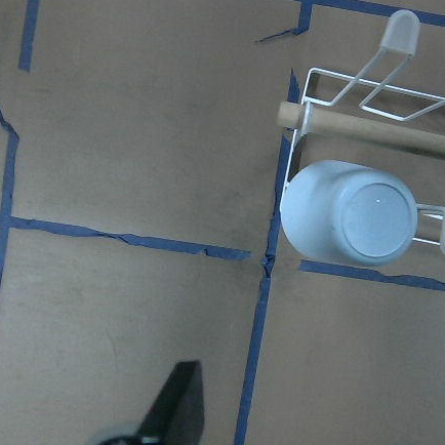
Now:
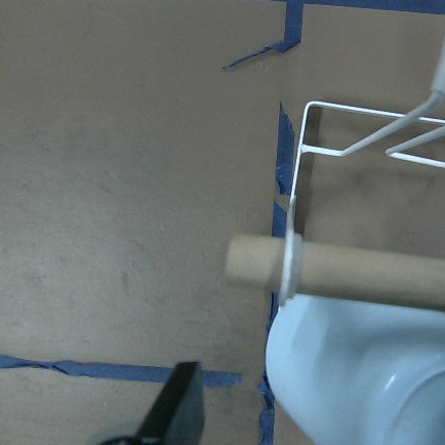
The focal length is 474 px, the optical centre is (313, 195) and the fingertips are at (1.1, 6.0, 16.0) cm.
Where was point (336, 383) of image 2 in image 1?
[321, 196]
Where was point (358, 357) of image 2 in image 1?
[333, 183]
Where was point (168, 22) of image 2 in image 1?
[221, 8]
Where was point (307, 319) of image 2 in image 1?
[305, 178]
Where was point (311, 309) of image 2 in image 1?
[308, 173]
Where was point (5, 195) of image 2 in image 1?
[97, 115]
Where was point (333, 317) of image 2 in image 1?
[320, 173]
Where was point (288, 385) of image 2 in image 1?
[294, 212]
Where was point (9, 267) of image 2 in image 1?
[94, 165]
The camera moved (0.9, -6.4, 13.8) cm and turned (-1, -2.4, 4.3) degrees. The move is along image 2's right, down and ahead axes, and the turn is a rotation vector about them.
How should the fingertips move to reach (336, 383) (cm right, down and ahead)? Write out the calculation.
Match in image 1: (321, 196)
Lens distortion: small
Without the rotation = (321, 196) rotated by (1, 2.4, -4.3) degrees = (341, 186)
Parallax in y = 186 - 383 = -197 px
Pixels from centre = 186 - 195 = -9 px
Depth = (focal length * move down - pixels from centre * move ahead) / parallax = (474 * (-6.4) - (-9) * 13.8) / (-197) = (-3033.6 - (-124.2)) / (-197) = -2909.4 / (-197) = 14.8 cm
Right of the camera = (x - centre x) * depth / focal length = (336 - 313) * 14.8 / 474 = 0.7 cm
Down from the camera = (y - centre y) * depth / focal length = (383 - 195) * 14.8 / 474 = 5.9 cm
From the fingertips = (right, down, depth) - fingertips = (0.7, 5.9, 14.8) - (1.1, 6.0, 16.0) = (-0.4, -0.1, -1.2) cm
Would closing now pinch that exact spot? yes
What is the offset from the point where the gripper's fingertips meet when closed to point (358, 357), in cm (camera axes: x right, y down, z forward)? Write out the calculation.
Match in image 1: (333, 183)
Lens distortion: small
Without the rotation = (333, 183) rotated by (1, 2.4, -4.3) degrees = (352, 172)
Parallax in y = 172 - 357 = -185 px
Pixels from centre = 172 - 195 = -23 px
Depth = (focal length * move down - pixels from centre * move ahead) / parallax = (474 * (-6.4) - (-23) * 13.8) / (-185) = (-3033.6 - (-317.4)) / (-185) = -2716.2 / (-185) = 14.7 cm
Right of the camera = (x - centre x) * depth / focal length = (358 - 313) * 14.7 / 474 = 1.4 cm
Down from the camera = (y - centre y) * depth / focal length = (357 - 195) * 14.7 / 474 = 5.0 cm
From the fingertips = (right, down, depth) - fingertips = (1.4, 5.0, 14.7) - (1.1, 6.0, 16.0) = (0.3, -1.0, -1.3) cm
Would closing now pinch that exact spot? maybe
